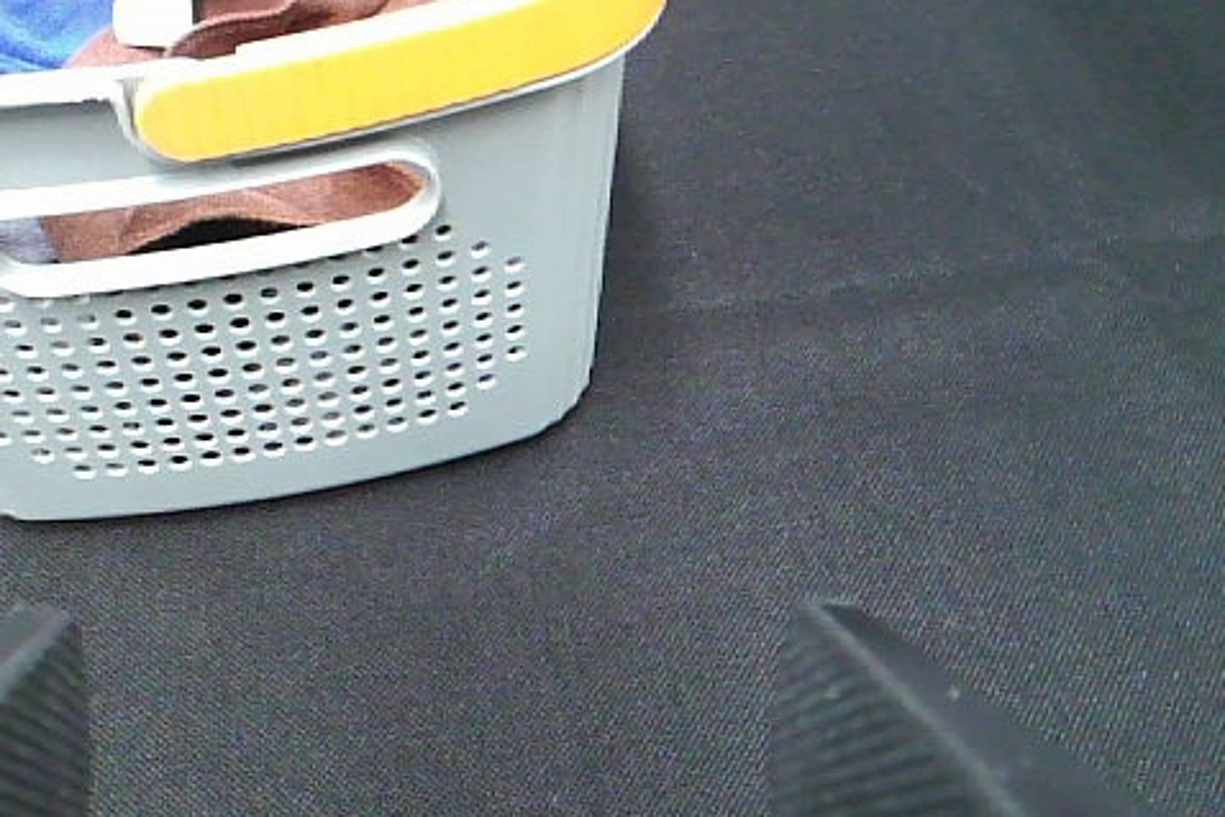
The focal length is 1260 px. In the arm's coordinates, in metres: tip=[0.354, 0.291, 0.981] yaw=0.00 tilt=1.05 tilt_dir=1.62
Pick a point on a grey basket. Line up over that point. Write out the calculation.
Grey basket: at (280, 354)
Where the gripper would land: below the image
Offset right in the image ≈ -0.052 m
Offset up in the image ≈ 0.190 m
Image right, in the arm's axes = (cos(yaw), sin(yaw)) = (cos(0.00), sin(0.00)) = (1.000, 0.000)
Image up, in the arm's axes = (-sin(yaw), cos(yaw)) = (0.000, 1.000)
Move = offset right × image right + offset up × image up = -0.052 × (1.000, 0.000) + 0.190 × (0.000, 1.000) = (-0.052, 0.190) m
Target = tip + move = (0.354, 0.291) + (-0.052, 0.190) = (0.302, 0.481) m
Length of the move = √((-0.052)² + 0.190²) = 0.197 m
Lined up already (within 0.02 m)? 0.197 ≥ 0.02, so no
